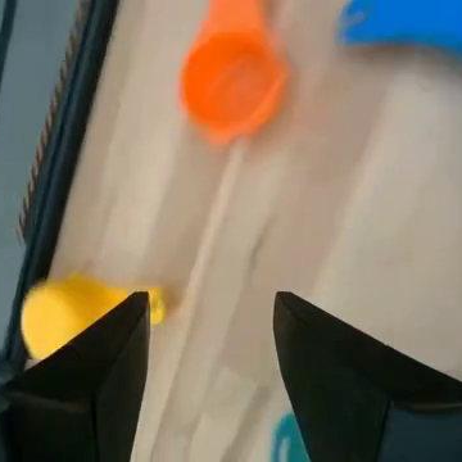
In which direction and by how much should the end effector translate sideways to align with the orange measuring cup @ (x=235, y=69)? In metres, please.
0.036 m to the right
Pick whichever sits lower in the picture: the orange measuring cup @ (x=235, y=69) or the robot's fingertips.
the robot's fingertips
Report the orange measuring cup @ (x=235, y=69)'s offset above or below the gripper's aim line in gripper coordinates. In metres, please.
0.066 m up
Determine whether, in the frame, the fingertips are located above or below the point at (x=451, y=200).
below
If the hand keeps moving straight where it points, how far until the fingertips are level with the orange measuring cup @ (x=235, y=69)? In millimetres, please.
232 mm
